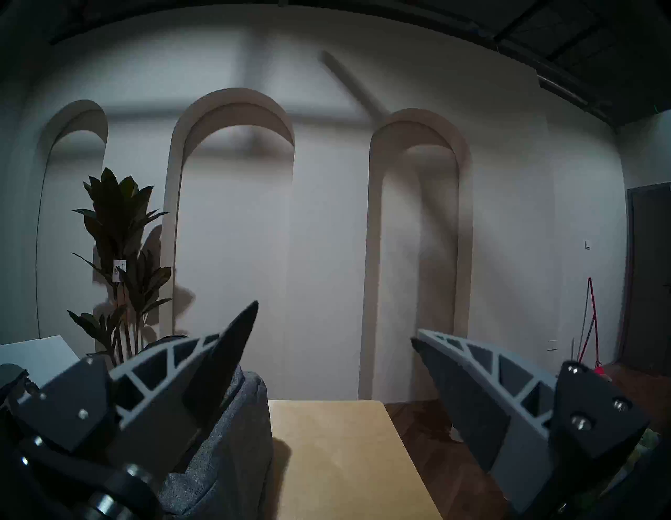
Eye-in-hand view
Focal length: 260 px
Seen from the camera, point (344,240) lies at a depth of 1.64 m.
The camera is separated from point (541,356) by 1.83 m.
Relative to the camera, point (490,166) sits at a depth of 1.77 m.
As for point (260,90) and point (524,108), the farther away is point (524,108).
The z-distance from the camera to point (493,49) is 1.80 m.
